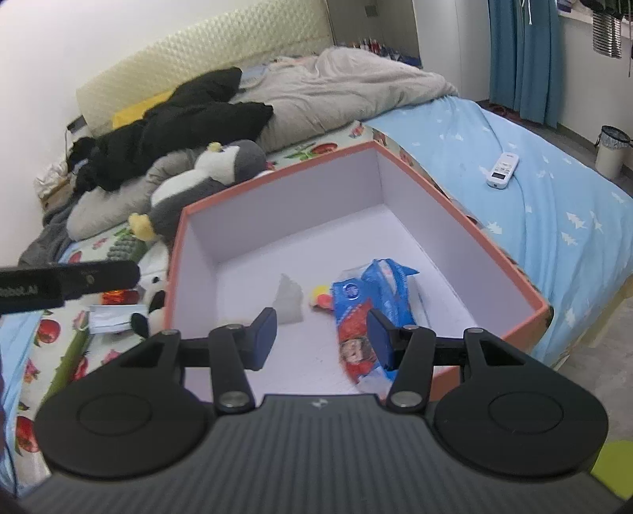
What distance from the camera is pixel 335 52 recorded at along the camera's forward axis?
3.722 ft

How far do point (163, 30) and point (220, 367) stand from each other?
7.319 feet

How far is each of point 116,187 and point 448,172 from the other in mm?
902

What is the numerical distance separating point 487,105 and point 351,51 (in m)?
1.574

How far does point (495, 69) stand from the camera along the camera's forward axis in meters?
1.734

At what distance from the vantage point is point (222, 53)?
5.109 feet

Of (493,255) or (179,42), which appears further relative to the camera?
(179,42)

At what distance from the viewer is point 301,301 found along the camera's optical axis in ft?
1.255

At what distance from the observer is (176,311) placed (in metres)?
0.277

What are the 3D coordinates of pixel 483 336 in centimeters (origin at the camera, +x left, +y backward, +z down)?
(-5.2, -8.1, 3.0)

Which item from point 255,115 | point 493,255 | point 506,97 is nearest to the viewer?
point 493,255

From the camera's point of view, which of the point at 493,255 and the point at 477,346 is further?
the point at 493,255

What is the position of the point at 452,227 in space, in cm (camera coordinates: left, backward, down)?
(-13.8, -28.7, -1.7)

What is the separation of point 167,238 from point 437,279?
1.503ft

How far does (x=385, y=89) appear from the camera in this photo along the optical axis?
0.776m

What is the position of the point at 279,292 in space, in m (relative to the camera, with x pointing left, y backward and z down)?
(0.057, -0.393, 0.066)

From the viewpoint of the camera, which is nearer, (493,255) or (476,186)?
(493,255)

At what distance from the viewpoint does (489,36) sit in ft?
5.148

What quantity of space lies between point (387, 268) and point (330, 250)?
152 millimetres

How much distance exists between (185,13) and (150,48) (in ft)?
1.118

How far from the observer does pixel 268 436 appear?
4.5cm

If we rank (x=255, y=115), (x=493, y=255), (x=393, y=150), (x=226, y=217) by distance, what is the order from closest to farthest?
(x=493, y=255)
(x=226, y=217)
(x=393, y=150)
(x=255, y=115)

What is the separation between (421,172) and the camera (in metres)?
0.410
